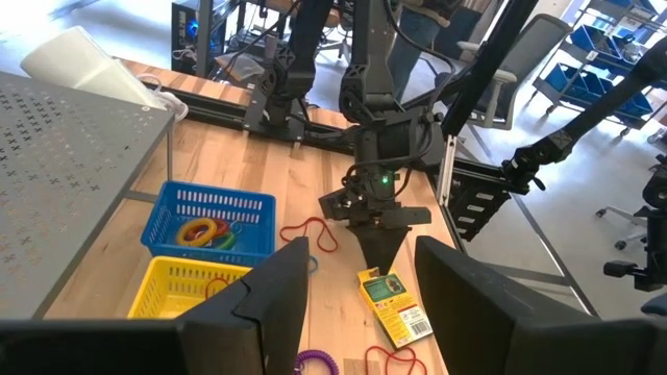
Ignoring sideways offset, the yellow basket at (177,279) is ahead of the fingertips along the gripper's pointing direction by 23.0 centimetres.
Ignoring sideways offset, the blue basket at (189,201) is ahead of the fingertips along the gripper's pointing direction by 34.7 centimetres.
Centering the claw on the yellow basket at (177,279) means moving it 19.2 centimetres to the left and 17.2 centimetres down.
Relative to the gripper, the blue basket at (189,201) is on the left.
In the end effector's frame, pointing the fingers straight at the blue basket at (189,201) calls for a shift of 22.0 centimetres to the left and 12.2 centimetres down.
